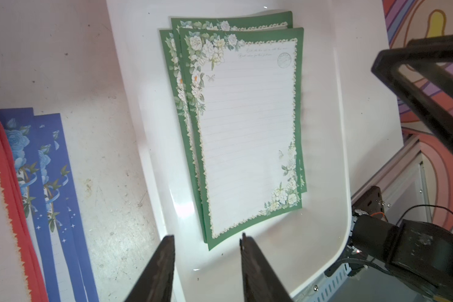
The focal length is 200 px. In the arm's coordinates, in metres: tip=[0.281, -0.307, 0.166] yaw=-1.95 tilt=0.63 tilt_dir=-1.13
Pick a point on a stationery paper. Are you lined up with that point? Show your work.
Stationery paper: pixel (242, 68)
Going straight down, the gripper lands at: (162, 196)
Gap right in the image ≈ 0.124 m
Gap up in the image ≈ 0.126 m
Image right, in the arm's axes = (cos(yaw), sin(yaw)) = (cos(-1.95), sin(-1.95)) = (-0.370, -0.929)
Image up, in the arm's axes = (-sin(yaw), cos(yaw)) = (0.929, -0.370)
Move = gap right × image right + gap up × image up = 0.124 × (-0.370, -0.929) + 0.126 × (0.929, -0.370) = (0.071, -0.162) m
Target = tip + move = (0.281, -0.307) + (0.071, -0.162) = (0.352, -0.469) m
Distance to move = √(0.071² + (-0.162)²) = 0.177 m
Lined up (within 0.02 m)? 0.177 ≥ 0.02, so no
